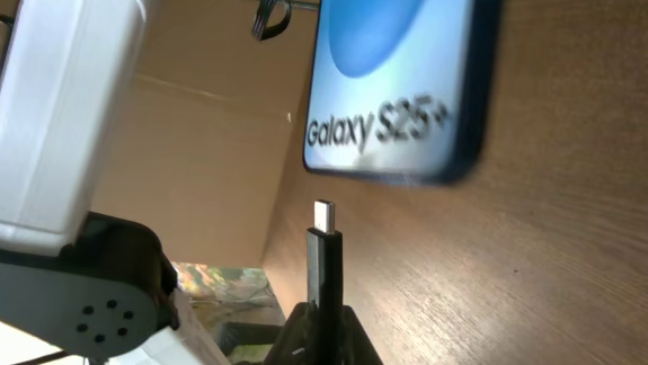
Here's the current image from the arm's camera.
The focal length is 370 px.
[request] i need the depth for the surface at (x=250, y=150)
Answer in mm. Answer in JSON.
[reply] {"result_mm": 822}
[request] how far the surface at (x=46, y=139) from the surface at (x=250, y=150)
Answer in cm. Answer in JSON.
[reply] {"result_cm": 61.6}
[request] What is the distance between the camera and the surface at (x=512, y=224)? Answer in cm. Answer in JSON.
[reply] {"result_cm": 30.8}
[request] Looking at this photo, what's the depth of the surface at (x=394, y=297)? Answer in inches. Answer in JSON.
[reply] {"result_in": 17.0}
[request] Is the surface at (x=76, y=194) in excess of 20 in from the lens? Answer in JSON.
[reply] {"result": false}
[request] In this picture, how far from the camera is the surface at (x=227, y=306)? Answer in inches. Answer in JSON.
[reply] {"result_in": 97.2}
